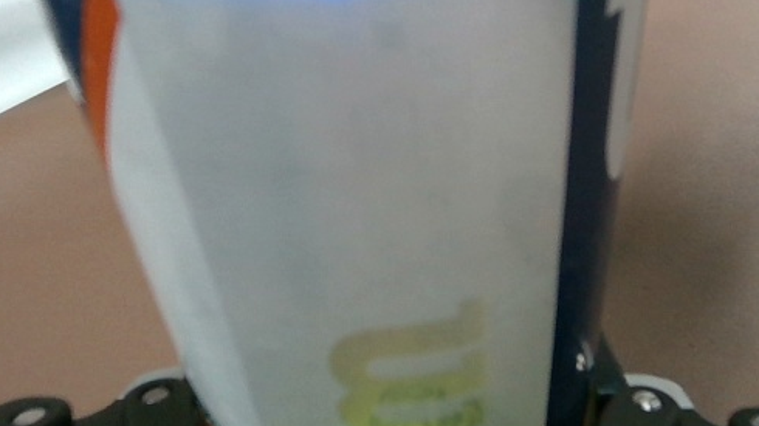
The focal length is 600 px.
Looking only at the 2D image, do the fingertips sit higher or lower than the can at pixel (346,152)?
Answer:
lower
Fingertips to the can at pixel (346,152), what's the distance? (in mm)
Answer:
114
